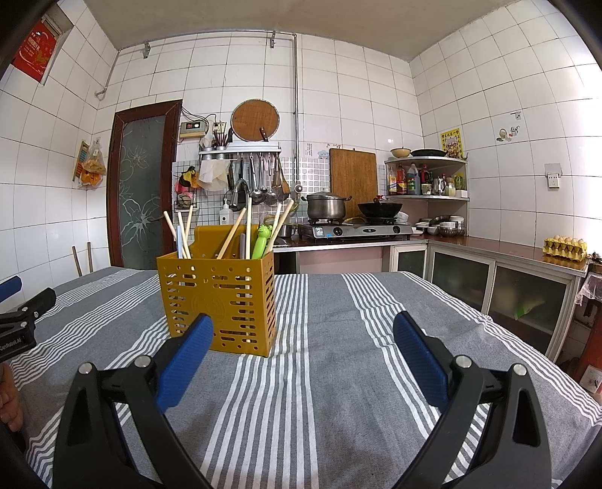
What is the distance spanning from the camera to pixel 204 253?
1.106 feet

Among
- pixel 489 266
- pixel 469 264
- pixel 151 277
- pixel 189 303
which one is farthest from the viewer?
pixel 469 264

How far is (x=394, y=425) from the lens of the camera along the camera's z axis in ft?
0.472

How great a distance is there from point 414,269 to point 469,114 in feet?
4.708

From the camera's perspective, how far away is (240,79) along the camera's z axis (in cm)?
146.2

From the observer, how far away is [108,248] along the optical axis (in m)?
1.397

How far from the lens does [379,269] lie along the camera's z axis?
138.2 centimetres

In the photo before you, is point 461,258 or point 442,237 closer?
point 461,258

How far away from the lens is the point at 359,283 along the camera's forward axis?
0.550 meters

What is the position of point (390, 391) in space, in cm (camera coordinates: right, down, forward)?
(9.0, 14.5, 18.9)

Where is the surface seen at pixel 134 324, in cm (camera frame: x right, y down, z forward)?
(-29.0, 13.4, 30.9)

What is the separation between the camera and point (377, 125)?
1.805 metres

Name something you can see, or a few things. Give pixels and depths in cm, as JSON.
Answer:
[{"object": "yellow notice", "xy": [451, 145], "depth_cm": 160.2}]

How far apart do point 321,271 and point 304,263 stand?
11.3cm

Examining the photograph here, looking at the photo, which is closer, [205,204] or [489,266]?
[489,266]

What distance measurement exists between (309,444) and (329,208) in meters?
1.310

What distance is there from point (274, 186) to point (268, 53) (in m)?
1.267

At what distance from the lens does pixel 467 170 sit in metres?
1.486
